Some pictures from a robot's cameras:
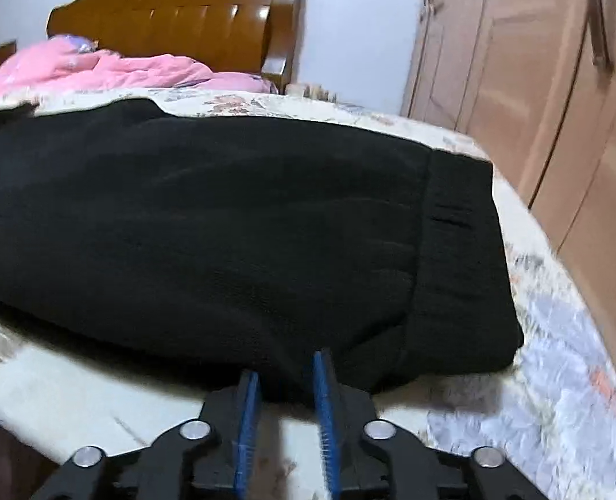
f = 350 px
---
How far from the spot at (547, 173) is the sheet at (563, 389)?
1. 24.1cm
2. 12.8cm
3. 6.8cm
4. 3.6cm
1
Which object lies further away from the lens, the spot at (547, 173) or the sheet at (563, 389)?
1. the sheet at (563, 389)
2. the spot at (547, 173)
2
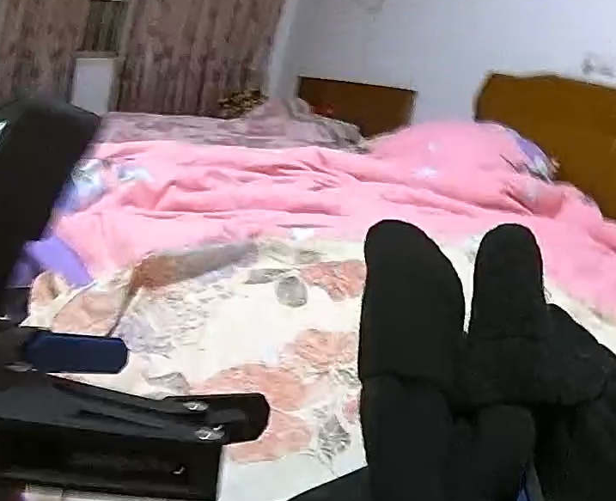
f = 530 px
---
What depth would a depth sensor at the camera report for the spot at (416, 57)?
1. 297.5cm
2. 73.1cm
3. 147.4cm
1
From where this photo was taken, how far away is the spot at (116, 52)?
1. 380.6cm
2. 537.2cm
1
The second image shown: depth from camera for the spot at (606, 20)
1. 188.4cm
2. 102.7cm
1
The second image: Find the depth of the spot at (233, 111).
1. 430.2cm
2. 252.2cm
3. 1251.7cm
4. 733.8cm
1
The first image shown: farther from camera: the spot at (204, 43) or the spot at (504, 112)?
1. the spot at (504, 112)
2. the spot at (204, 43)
2
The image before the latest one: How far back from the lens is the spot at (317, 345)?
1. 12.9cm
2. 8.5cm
1
